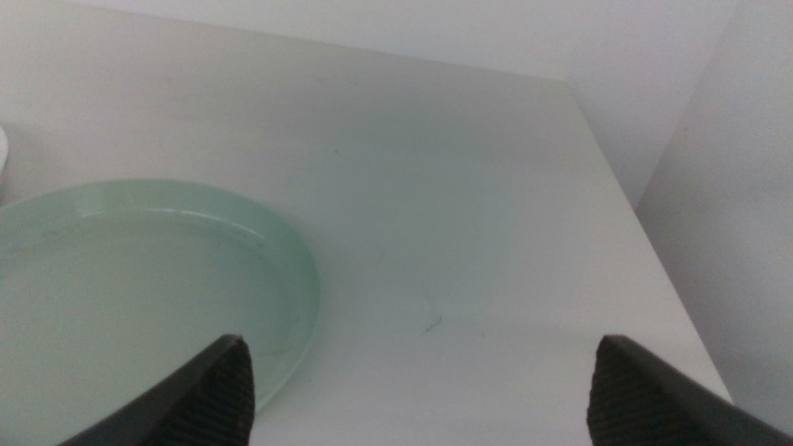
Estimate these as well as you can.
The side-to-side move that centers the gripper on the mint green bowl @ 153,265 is 13.8cm left.
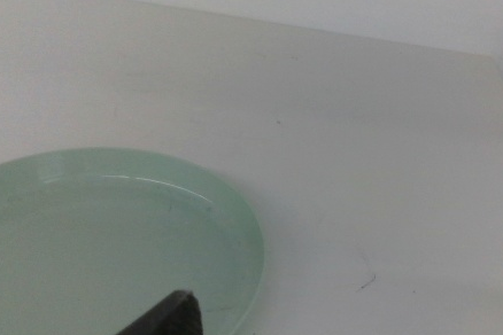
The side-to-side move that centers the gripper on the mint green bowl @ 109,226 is 14.0cm left.
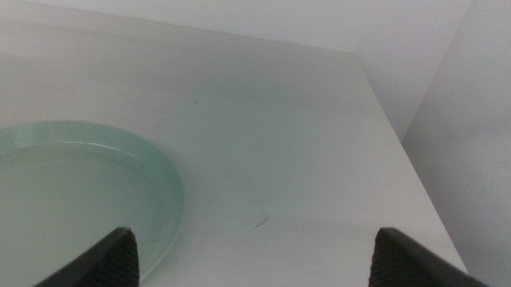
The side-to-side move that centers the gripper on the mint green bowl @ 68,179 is 13.8cm left.
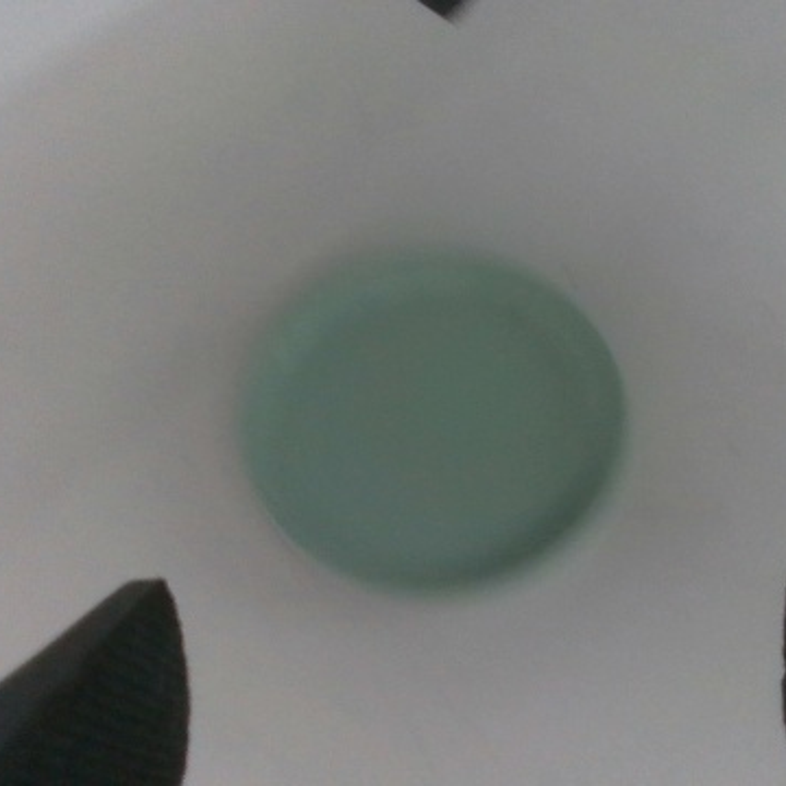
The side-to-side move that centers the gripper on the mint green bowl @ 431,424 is 1.7cm left.
